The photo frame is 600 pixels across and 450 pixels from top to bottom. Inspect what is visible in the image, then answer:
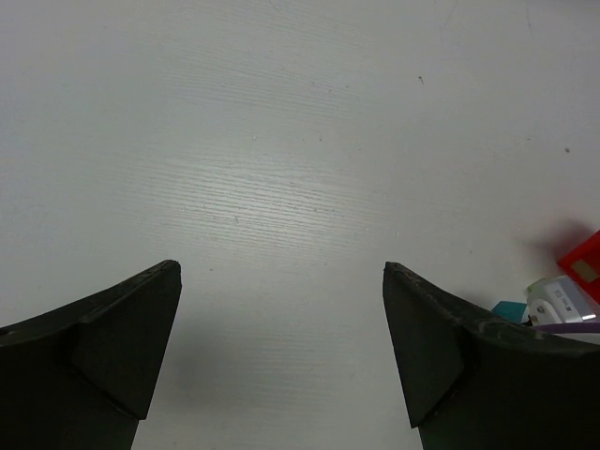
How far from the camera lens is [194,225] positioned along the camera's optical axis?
0.346m

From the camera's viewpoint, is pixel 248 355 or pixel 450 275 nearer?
pixel 248 355

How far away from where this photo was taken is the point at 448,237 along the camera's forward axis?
39.8 cm

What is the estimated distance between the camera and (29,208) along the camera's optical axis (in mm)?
319

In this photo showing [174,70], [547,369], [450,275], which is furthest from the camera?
[450,275]

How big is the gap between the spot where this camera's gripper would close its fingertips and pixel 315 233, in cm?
22.1

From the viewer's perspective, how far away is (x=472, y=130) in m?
0.416

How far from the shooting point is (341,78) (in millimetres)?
390

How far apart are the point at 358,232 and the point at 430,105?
0.552 feet

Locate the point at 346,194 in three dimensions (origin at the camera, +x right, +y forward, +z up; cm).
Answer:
(5.5, 37.9, 3.5)

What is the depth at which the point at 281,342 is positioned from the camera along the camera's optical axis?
35.1 centimetres

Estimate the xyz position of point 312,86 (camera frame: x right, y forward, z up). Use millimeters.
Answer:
(20, 382, 148)

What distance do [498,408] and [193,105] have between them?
354 mm

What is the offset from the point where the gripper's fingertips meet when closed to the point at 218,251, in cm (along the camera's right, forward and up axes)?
(-6.5, 19.9, -0.5)

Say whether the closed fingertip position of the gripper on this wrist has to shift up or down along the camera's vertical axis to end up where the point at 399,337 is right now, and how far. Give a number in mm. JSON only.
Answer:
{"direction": "down", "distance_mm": 21}

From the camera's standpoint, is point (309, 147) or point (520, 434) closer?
point (520, 434)

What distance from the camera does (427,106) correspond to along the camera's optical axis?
0.407 m

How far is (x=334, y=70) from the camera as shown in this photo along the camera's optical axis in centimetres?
38.9

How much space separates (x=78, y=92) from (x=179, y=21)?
12.0 centimetres

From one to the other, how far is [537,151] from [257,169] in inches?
13.18

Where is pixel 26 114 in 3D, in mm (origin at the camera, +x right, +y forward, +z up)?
(-238, 325, 102)

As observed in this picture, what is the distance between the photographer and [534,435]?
5.9cm

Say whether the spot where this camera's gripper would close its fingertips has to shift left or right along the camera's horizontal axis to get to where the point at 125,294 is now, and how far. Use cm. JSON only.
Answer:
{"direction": "left", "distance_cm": 4.2}

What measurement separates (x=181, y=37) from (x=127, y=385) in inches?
13.84

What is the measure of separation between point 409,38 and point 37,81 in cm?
37.9

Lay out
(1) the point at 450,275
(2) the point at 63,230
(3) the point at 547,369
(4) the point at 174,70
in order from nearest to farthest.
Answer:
(3) the point at 547,369 → (2) the point at 63,230 → (4) the point at 174,70 → (1) the point at 450,275

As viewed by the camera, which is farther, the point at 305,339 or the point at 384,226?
the point at 384,226
